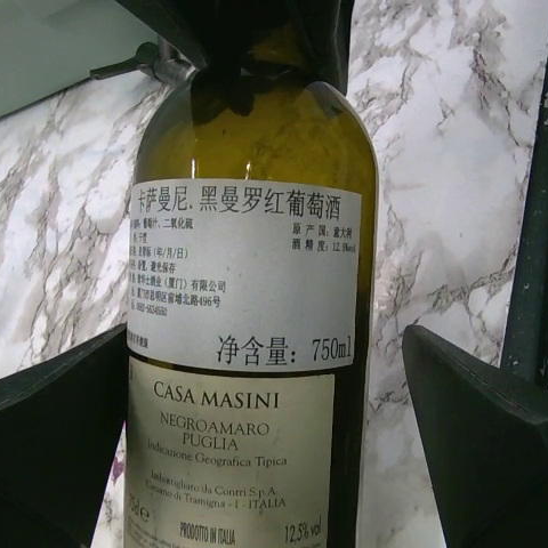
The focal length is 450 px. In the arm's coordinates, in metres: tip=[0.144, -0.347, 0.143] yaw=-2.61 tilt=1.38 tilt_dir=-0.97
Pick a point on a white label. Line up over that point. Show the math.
White label: pixel (244, 265)
Spot straight below the gripper: (270, 336)
Error right in the picture ≈ 0.011 m (as if seen from straight overhead; perspective puts the point's pixel left of the landing spot)
Error up in the picture ≈ -0.001 m
Picture right, in the arm's axes = (cos(yaw), sin(yaw)) = (cos(-2.61), sin(-2.61)) = (-0.862, -0.507)
Picture up, in the arm's axes = (-sin(yaw), cos(yaw)) = (0.507, -0.862)
Move = error right × picture right + error up × picture up = 0.011 × (-0.862, -0.507) + (-0.001) × (0.507, -0.862) = (-0.010, -0.005) m
Target = tip + move = (0.144, -0.347) + (-0.010, -0.005) = (0.134, -0.352) m
Length of the move = √((-0.010)² + (-0.005)²) = 0.011 m
Already lined up (within 0.02 m)? 0.011 < 0.02, so yes
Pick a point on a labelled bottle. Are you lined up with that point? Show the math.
Labelled bottle: pixel (252, 204)
Spot straight below the gripper: (270, 336)
Error right in the picture ≈ 0.015 m (as if seen from straight overhead; perspective puts the point's pixel left of the landing spot)
Error up in the picture ≈ 0.011 m
Picture right, in the arm's axes = (cos(yaw), sin(yaw)) = (cos(-2.61), sin(-2.61)) = (-0.862, -0.507)
Picture up, in the arm's axes = (-sin(yaw), cos(yaw)) = (0.507, -0.862)
Move = error right × picture right + error up × picture up = 0.015 × (-0.862, -0.507) + 0.011 × (0.507, -0.862) = (-0.007, -0.017) m
Target = tip + move = (0.144, -0.347) + (-0.007, -0.017) = (0.137, -0.364) m
Length of the move = √((-0.007)² + (-0.017)²) = 0.018 m
Lined up (within 0.02 m)? 0.018 < 0.02, so yes
